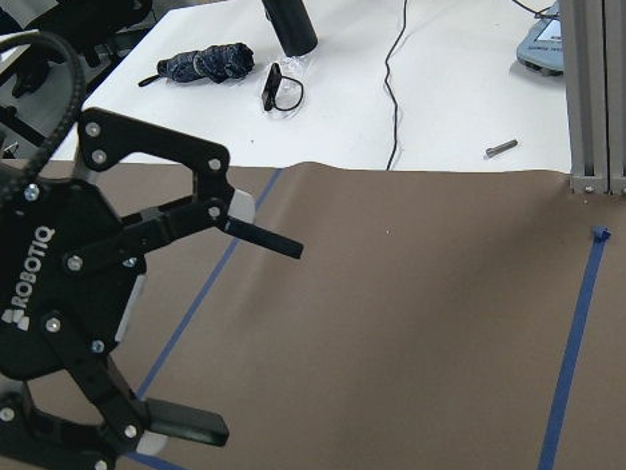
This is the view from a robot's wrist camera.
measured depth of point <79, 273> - 24.0 centimetres
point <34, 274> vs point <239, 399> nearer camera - point <34, 274>
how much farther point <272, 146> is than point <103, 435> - 77.7 centimetres
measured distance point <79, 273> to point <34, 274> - 1.7 centimetres
